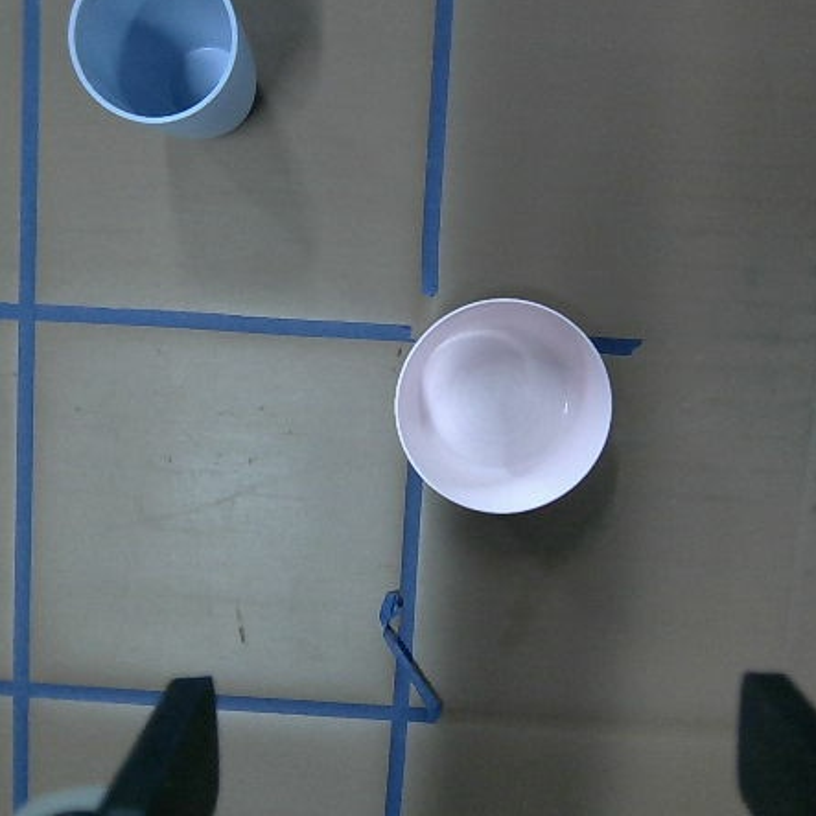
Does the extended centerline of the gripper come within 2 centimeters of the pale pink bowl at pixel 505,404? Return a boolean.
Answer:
False
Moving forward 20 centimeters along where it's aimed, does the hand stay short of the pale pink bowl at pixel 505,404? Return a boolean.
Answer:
True
